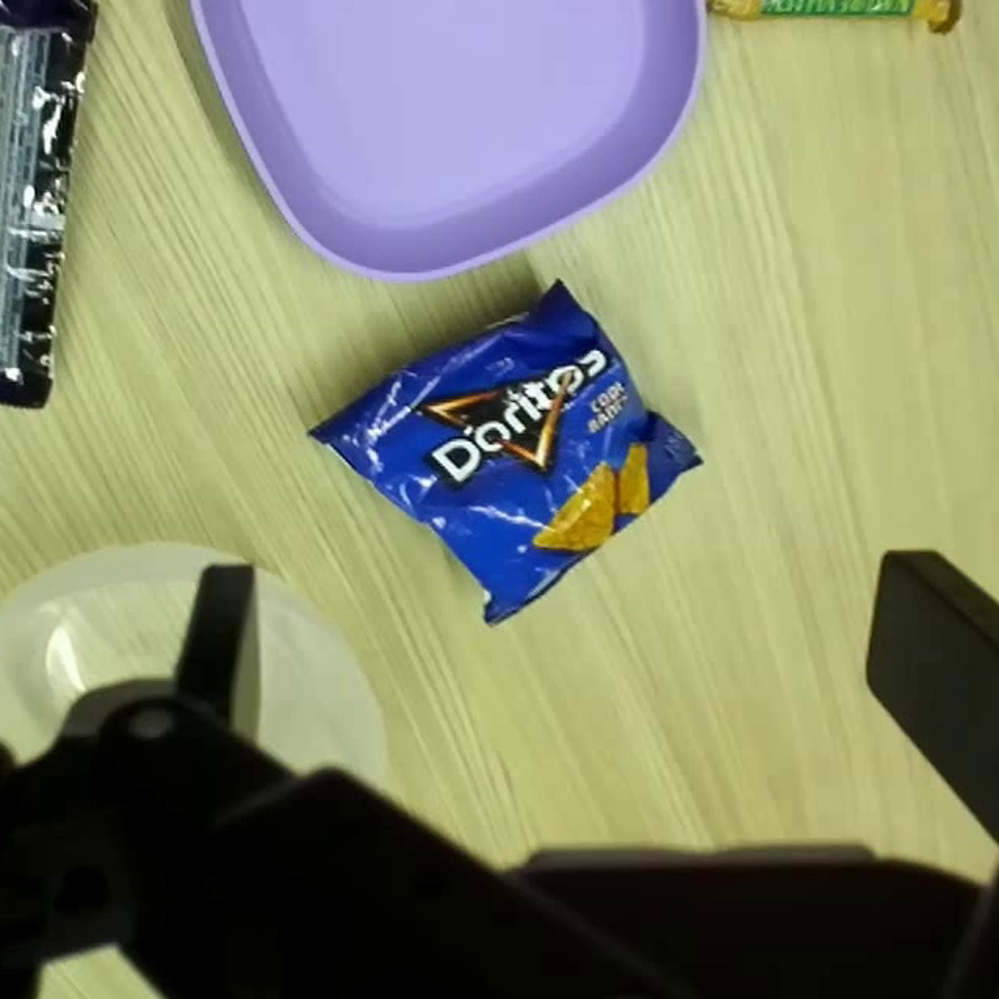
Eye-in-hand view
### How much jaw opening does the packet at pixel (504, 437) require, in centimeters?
10.9 centimeters

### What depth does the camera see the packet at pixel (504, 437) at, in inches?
19.0 inches

